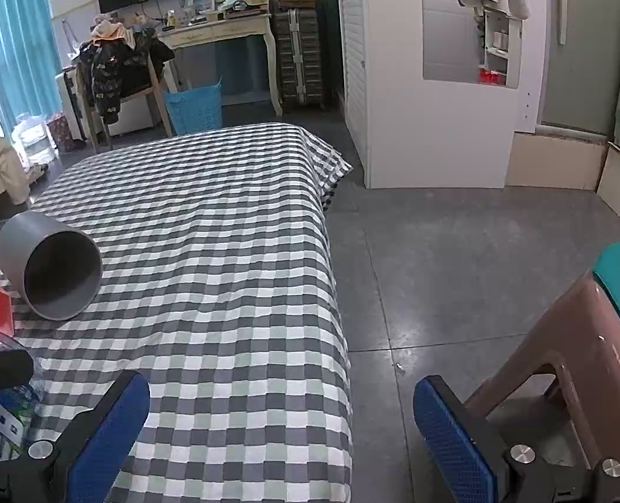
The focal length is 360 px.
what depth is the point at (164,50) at The point at (164,50) sits about 1.73 m away.
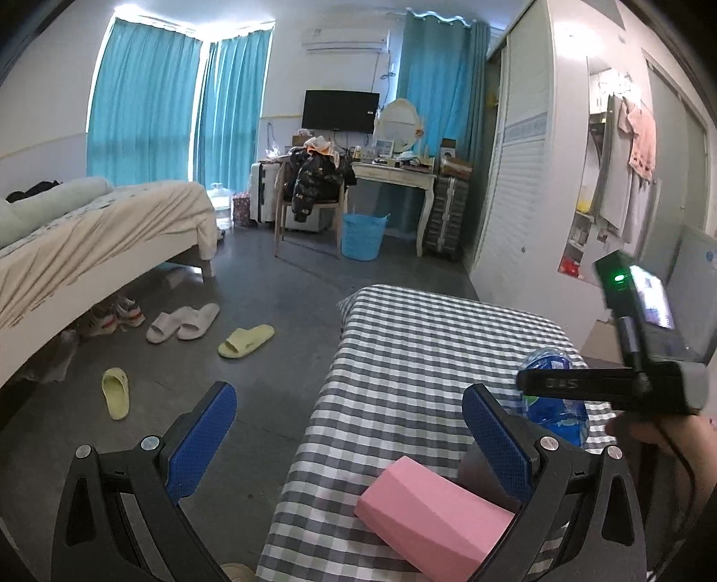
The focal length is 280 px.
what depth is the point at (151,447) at The point at (151,447) sits about 0.06 m away.
